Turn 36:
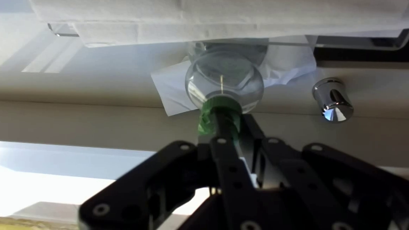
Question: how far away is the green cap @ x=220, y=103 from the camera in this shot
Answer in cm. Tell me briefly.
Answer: The depth is 17.7 centimetres.

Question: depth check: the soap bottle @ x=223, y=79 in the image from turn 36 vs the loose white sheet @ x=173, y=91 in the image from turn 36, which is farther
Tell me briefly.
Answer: The loose white sheet sits farther back.

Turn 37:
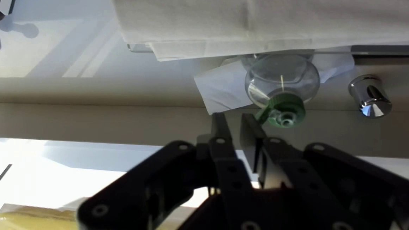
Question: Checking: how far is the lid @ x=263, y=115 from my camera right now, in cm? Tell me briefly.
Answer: Roughly 21.8 centimetres.

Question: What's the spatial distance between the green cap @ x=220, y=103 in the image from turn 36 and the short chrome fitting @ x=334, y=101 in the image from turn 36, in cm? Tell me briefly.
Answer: 27.4 centimetres or so.

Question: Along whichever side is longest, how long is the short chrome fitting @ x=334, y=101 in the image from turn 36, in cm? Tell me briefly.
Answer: Best guess, 7.0 centimetres.

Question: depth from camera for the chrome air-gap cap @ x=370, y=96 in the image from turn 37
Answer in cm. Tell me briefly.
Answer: It's 39.2 centimetres away.

